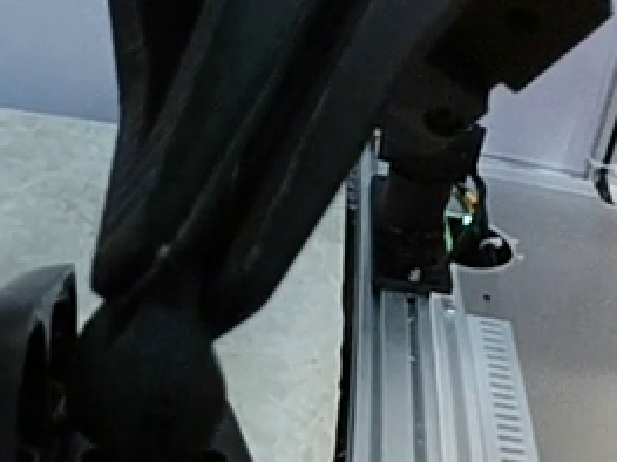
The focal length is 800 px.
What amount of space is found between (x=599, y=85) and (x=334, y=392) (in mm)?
533

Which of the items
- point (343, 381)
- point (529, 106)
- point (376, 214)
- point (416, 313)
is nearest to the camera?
point (343, 381)

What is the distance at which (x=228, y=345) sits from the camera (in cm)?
57.3

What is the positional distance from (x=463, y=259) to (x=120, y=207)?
677 mm

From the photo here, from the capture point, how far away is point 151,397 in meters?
0.074

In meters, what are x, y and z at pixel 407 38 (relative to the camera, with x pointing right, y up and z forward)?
(0.011, 0.020, 0.082)

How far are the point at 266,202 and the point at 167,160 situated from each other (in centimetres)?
1.0

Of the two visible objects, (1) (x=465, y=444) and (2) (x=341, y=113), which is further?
(1) (x=465, y=444)

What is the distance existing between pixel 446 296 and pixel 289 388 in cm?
18.7

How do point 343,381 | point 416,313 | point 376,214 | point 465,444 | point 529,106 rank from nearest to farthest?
point 465,444 < point 343,381 < point 416,313 < point 376,214 < point 529,106

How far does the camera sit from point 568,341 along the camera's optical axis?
0.642 m

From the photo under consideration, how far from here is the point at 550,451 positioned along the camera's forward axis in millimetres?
527

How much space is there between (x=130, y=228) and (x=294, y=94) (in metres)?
0.021

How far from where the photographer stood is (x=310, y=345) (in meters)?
0.587

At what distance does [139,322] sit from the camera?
0.246 ft

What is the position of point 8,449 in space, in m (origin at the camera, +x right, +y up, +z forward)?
(-0.026, -0.020, 0.066)

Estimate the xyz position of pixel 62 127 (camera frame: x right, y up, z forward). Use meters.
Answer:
(-0.269, 0.113, 0.841)

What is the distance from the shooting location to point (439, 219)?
718 mm

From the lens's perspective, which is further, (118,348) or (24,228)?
(24,228)

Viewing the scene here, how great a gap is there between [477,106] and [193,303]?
0.285ft

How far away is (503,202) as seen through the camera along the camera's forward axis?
84.2cm

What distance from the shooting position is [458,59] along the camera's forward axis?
14.1cm
